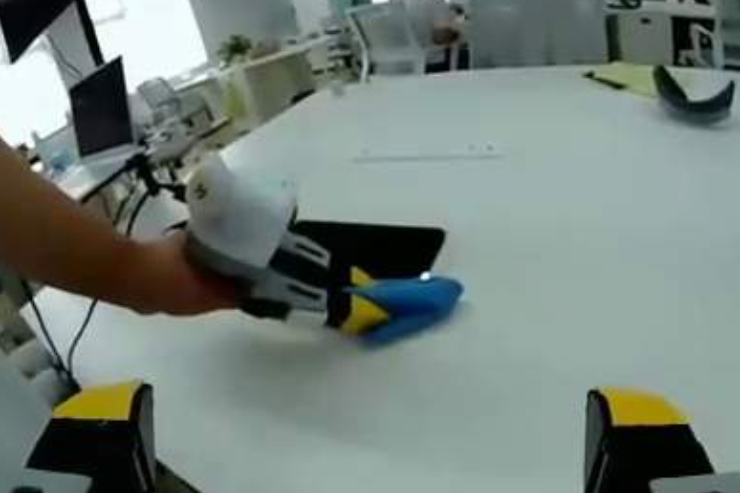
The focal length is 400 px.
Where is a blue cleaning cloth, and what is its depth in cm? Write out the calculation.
Pixel: (417, 302)
Opposite edges: (402, 279), (414, 334)
Apparent size = √((414 - 402)² + (334 - 279)²) = 56 px
Actual size ≈ 5.0 cm
Depth = focal length × actual size / apparent size = 400 × 5.0 / 56 = 35.7 cm
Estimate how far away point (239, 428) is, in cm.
29.1
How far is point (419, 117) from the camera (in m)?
0.854
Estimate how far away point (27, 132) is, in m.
3.232
